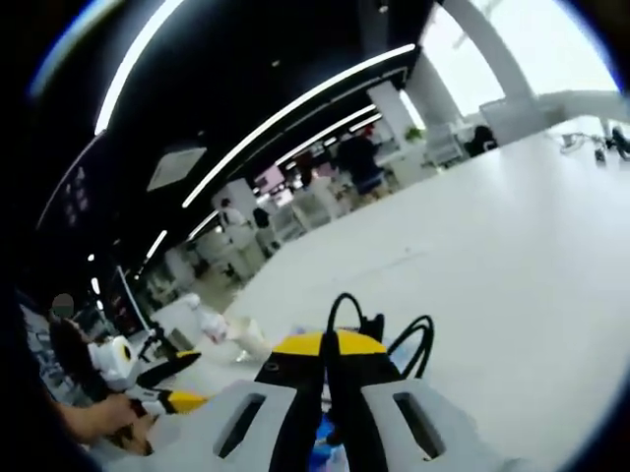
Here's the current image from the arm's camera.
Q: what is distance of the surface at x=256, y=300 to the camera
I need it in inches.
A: Somewhere near 26.6 inches.
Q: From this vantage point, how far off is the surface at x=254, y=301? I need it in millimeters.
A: Roughly 681 millimeters from the viewpoint.
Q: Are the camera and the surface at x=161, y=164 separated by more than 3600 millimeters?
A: no
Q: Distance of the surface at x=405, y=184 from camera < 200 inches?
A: yes
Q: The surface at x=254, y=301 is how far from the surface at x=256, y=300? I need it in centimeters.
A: ~1.3 centimeters
